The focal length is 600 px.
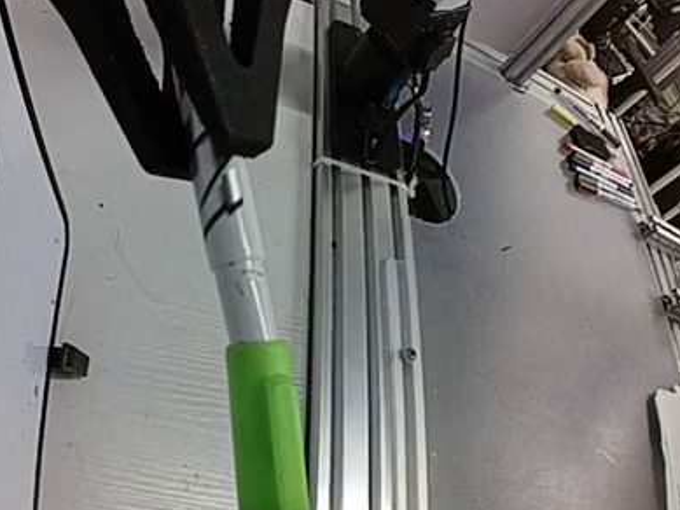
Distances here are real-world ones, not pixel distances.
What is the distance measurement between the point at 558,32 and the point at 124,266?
2.074ft

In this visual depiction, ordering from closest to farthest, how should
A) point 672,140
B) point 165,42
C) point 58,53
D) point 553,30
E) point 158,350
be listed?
point 165,42
point 158,350
point 58,53
point 553,30
point 672,140

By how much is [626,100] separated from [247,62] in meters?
1.826

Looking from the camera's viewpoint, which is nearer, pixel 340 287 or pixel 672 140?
pixel 340 287

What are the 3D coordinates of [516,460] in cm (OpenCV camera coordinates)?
(14.9, 17.0, 46.2)

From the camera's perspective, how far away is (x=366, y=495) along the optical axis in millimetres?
380

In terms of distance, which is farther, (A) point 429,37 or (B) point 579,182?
(B) point 579,182

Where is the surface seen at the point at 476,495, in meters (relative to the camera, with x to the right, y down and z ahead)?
(0.107, 0.184, 0.426)

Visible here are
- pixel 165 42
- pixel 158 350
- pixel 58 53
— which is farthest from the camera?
pixel 58 53

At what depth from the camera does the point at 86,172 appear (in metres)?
0.402

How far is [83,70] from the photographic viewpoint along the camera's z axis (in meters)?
0.443

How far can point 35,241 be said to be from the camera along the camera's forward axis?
287 mm

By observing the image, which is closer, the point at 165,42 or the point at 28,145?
the point at 165,42

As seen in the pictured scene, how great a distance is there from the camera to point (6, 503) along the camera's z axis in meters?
0.229

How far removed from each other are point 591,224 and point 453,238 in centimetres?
26.3

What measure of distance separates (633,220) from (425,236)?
0.424m

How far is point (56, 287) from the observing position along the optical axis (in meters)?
0.330

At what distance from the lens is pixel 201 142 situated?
101 mm

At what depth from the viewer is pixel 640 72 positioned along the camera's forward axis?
149.8cm

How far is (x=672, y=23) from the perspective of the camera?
9.546 feet

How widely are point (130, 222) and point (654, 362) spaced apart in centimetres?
59.8

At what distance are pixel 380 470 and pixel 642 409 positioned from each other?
36.1cm

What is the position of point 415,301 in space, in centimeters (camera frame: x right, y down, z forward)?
(6.2, 3.8, 48.4)
